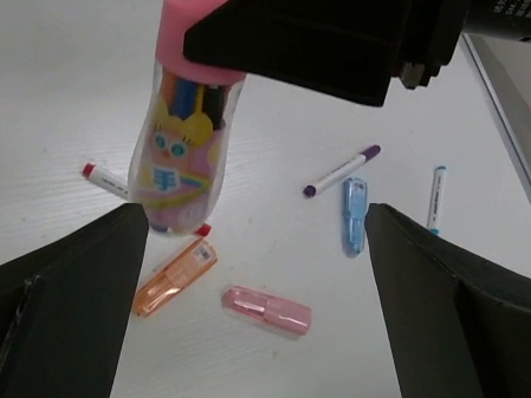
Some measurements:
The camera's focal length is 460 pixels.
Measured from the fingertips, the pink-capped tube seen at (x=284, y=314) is 30.2cm away.
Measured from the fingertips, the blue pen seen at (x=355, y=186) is 38.0cm away.
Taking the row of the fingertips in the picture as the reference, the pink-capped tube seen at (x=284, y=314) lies below it.
